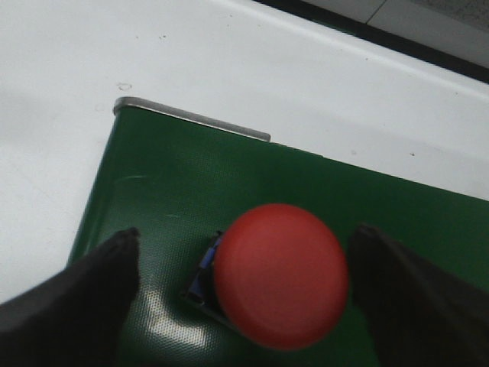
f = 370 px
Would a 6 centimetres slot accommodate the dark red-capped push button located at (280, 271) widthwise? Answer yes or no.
yes
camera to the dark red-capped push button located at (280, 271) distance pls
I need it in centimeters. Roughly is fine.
10 centimetres
